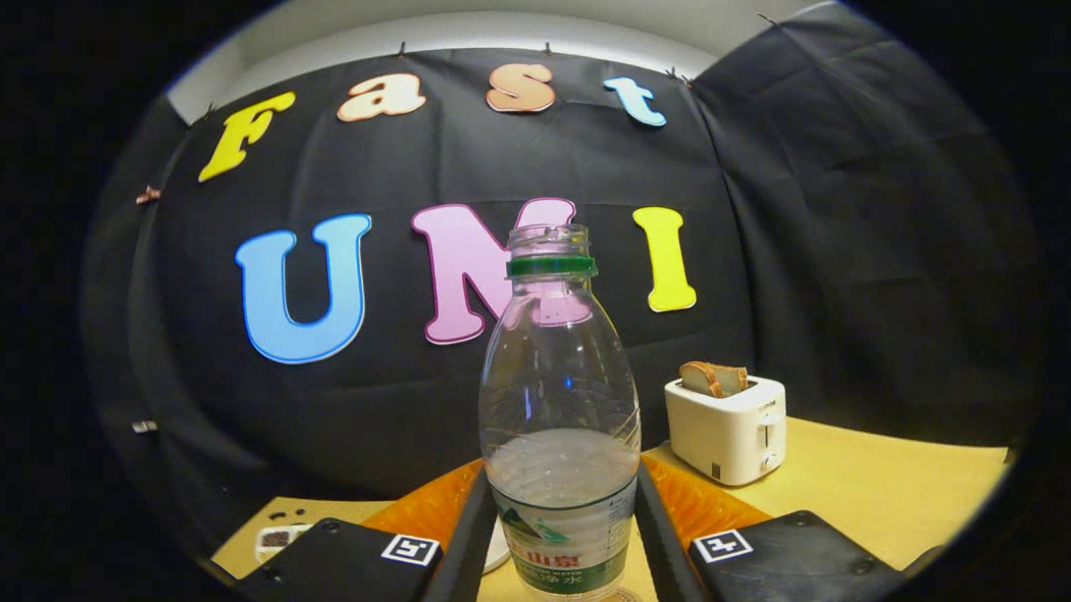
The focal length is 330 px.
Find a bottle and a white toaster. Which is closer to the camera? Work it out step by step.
Bottle: at (560, 421), depth: about 10.0 cm
White toaster: at (726, 429), depth: about 39.2 cm
Comparison: 10.0 < 39.2
Closer: bottle
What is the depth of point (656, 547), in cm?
7.7
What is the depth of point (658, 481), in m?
0.116
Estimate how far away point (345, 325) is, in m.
0.514
